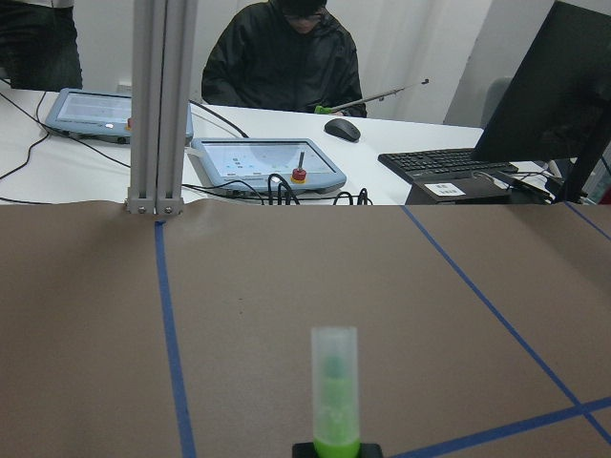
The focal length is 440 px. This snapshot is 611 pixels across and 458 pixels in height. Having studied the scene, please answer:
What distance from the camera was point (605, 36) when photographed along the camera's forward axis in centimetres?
86.7

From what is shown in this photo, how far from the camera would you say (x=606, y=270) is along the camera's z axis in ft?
2.356

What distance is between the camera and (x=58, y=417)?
0.341m

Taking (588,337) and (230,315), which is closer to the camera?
(230,315)

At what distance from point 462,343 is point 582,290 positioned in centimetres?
27.7

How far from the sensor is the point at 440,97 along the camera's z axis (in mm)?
2281

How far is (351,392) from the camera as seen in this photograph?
14.9 cm

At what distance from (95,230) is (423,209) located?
0.508 metres

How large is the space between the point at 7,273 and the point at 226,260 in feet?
0.743

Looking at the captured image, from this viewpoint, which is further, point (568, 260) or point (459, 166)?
point (459, 166)

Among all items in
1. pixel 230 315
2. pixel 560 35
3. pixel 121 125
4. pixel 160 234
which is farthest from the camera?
pixel 121 125

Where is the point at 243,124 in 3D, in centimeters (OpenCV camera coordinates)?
(-16.4, -28.4, 118.0)

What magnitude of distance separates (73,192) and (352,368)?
75.7 centimetres

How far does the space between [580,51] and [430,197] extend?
15.87 inches

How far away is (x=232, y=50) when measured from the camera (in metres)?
1.569

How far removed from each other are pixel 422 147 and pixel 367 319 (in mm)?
926

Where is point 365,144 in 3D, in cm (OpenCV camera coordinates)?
(16.7, -24.2, 124.2)

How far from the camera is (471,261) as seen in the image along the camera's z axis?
2.142ft

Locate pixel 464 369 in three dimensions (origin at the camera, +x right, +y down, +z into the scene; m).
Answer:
(0.169, 0.148, 0.473)

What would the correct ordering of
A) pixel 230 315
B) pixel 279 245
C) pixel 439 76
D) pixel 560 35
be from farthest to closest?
pixel 439 76
pixel 560 35
pixel 279 245
pixel 230 315

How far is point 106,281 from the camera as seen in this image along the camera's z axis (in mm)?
469

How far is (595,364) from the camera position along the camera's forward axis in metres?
0.523

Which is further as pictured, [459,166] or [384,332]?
[459,166]
